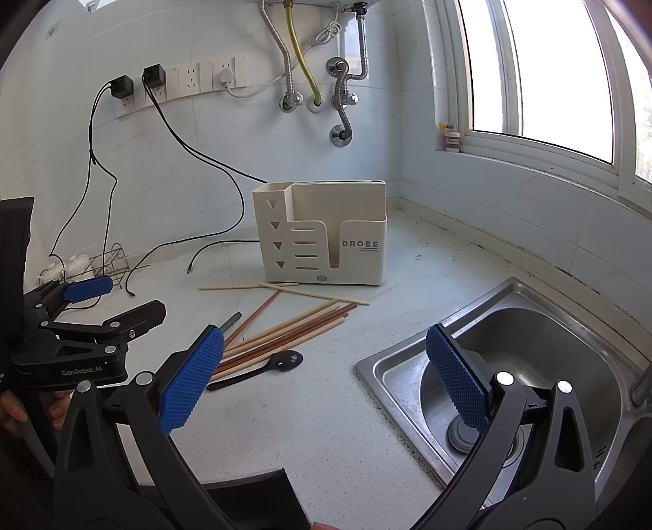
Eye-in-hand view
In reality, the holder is 21.2 cm wide.
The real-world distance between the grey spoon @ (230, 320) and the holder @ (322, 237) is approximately 19.9 cm.
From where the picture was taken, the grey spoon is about 36.8 cm away.
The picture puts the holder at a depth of 40.4 cm.
